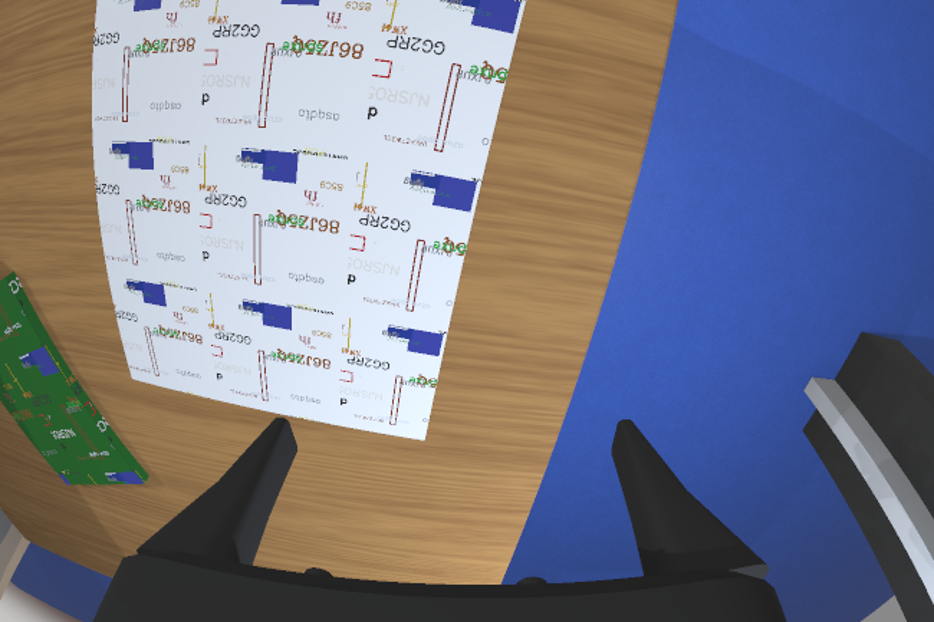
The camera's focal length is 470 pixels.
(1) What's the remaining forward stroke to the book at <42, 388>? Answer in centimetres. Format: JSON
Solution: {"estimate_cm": 10.1}
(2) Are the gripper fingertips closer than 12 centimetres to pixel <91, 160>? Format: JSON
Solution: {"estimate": false}
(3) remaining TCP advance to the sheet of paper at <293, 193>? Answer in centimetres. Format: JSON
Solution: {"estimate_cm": 11.2}
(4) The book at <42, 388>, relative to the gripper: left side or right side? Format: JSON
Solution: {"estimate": "left"}
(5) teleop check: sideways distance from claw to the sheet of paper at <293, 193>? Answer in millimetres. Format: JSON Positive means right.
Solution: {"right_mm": -79}
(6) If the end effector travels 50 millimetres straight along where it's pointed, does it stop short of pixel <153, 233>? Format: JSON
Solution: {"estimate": true}
